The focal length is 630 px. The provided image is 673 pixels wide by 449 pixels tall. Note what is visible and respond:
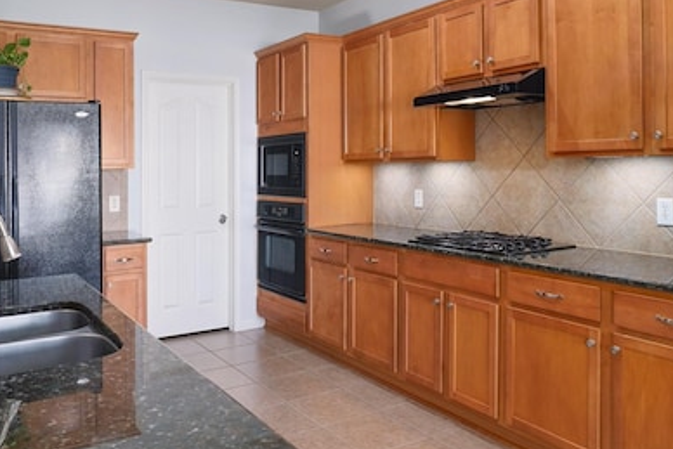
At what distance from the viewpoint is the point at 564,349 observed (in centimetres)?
276

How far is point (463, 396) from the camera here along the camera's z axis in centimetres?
327

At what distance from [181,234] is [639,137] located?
3.43 m

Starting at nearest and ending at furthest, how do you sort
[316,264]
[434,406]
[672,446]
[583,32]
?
[672,446]
[583,32]
[434,406]
[316,264]

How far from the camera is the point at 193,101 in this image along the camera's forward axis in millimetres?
4968

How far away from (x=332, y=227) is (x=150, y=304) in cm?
157

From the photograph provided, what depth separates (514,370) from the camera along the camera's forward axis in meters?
3.00

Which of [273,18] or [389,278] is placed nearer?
[389,278]

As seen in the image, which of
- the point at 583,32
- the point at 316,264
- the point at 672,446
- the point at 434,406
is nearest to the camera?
the point at 672,446

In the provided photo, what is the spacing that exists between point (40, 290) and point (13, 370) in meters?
0.56

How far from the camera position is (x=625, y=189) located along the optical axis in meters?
3.10

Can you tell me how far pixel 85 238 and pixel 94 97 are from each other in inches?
40.0

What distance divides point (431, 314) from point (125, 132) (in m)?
2.41

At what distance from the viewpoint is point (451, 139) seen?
12.6ft

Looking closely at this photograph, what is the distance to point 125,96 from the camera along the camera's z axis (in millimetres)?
4244

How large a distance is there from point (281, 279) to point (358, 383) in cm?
119

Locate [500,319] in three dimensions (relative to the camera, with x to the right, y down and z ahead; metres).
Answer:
(0.77, 0.45, 3.04)

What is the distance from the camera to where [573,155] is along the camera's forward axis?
300 cm

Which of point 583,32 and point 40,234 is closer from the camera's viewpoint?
point 583,32

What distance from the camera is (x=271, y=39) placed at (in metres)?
5.22

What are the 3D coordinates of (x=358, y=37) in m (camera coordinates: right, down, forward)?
(0.15, -1.31, 4.35)

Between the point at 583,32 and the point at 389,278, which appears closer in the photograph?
the point at 583,32

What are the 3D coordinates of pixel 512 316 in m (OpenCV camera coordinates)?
(0.81, 0.42, 2.98)
